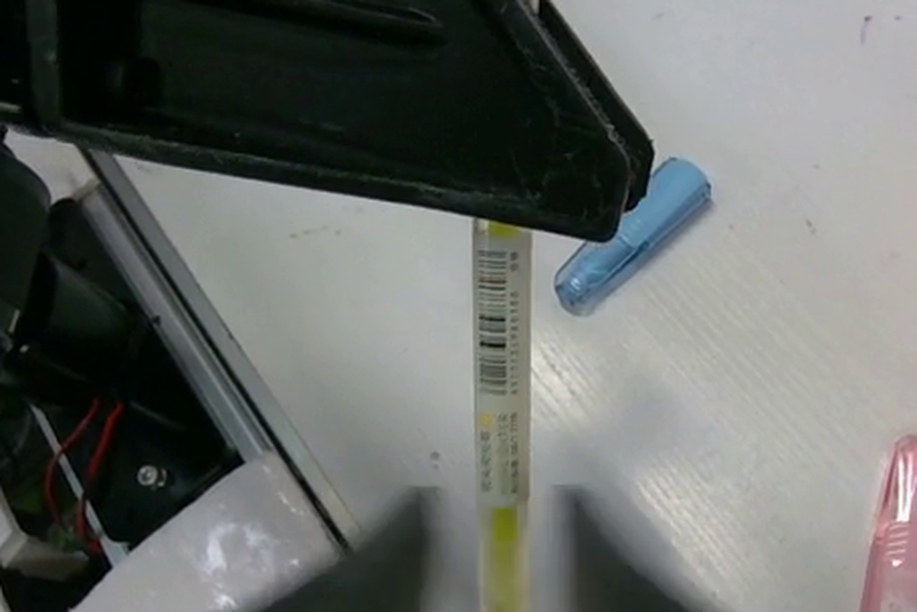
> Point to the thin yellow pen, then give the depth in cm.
x=503, y=435, 13.7 cm
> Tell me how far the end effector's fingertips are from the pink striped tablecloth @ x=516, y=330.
I can't answer that: there isn't a pink striped tablecloth in the photo.
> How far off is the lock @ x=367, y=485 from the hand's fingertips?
This photo doesn't show any lock.
